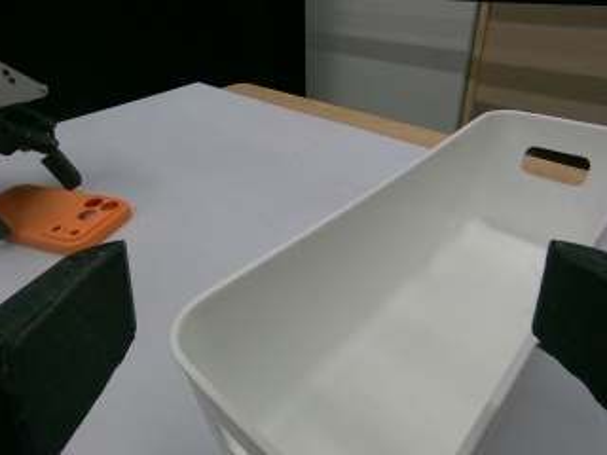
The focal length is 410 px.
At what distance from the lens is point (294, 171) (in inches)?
17.14

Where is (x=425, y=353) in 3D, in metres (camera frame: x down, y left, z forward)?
(0.072, -0.070, 0.235)

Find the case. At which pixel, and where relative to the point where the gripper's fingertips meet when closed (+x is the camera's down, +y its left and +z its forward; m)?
(55,220), offset (-0.014, 0.223, 0.240)

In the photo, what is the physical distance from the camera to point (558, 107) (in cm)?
127.6

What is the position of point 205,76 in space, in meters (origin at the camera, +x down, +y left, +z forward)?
(-0.489, 0.317, 1.324)

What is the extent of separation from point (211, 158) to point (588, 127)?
356mm

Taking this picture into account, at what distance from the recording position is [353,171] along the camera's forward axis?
0.429m

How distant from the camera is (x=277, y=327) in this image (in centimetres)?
18.7

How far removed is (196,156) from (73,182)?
0.133 meters

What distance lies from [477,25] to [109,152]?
1.275 m

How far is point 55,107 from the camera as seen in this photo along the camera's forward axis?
102.9 cm

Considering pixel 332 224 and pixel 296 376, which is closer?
pixel 332 224

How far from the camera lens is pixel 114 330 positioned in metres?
0.081

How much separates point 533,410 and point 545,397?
11 mm

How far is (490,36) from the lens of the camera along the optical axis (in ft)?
4.340

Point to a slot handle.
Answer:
(558,160)

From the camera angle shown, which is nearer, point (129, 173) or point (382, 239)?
point (382, 239)

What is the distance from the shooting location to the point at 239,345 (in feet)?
0.566

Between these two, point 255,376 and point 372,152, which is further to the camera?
point 372,152
